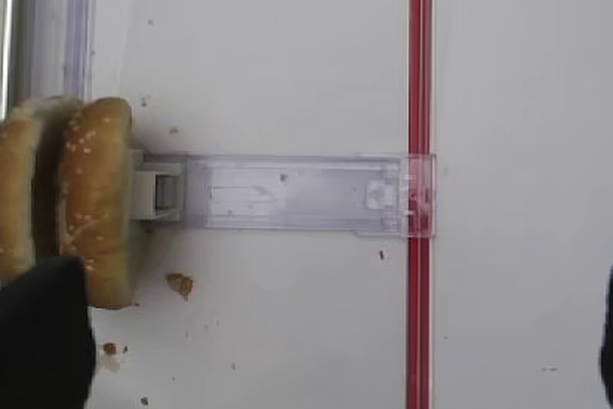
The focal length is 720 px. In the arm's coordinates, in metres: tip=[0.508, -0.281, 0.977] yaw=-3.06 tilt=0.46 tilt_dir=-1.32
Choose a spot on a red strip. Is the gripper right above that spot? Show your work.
Red strip: at (422, 371)
Going straight down, the gripper lands at: (381, 222)
Error right in the image ≈ 0.019 m
Error up in the image ≈ -0.066 m
Image right, in the arm's axes = (cos(yaw), sin(yaw)) = (cos(-3.06), sin(-3.06)) = (-0.997, -0.082)
Image up, in the arm's axes = (-sin(yaw), cos(yaw)) = (0.082, -0.997)
Move = error right · image right + error up · image up = 0.019 · (-0.997, -0.082) + (-0.066) · (0.082, -0.997) = (-0.024, 0.064) m
New position = tip + move = (0.508, -0.281) + (-0.024, 0.064) = (0.484, -0.217) m
Length of the move = √((-0.024)² + 0.064²) = 0.068 m
Lined up (within 0.02 m)? 0.068 ≥ 0.02, so no
